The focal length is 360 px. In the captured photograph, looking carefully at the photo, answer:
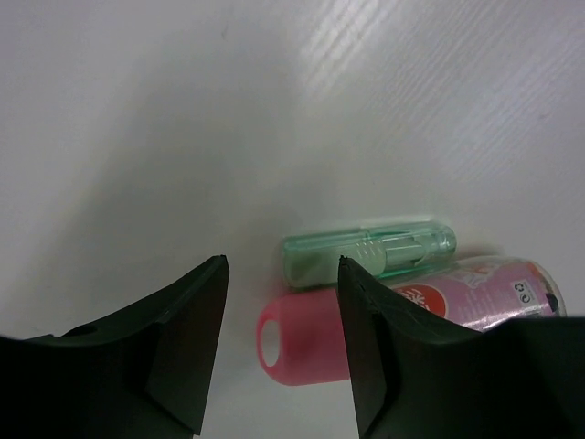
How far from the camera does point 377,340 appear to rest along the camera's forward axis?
8.1 centimetres

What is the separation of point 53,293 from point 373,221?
16.3 cm

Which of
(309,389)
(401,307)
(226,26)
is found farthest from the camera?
(309,389)

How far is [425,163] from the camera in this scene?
16.6 centimetres

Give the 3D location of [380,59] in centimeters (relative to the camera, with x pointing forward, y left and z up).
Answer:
(14.9, -3.5, 6.7)

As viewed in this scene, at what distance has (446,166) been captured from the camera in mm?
167

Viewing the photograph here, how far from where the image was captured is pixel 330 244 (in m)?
0.167

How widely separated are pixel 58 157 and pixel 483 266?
0.643 feet

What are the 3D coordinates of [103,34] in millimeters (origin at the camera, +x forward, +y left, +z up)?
(139, 75, 73)

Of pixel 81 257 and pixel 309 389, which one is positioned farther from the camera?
pixel 309 389

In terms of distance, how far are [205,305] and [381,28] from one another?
0.417ft

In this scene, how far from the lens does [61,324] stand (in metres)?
0.184

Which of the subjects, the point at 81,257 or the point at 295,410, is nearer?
the point at 81,257

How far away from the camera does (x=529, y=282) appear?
151 millimetres

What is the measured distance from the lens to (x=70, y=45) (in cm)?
14.0

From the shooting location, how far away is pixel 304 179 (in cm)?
16.5

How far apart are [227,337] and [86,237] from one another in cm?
8.6
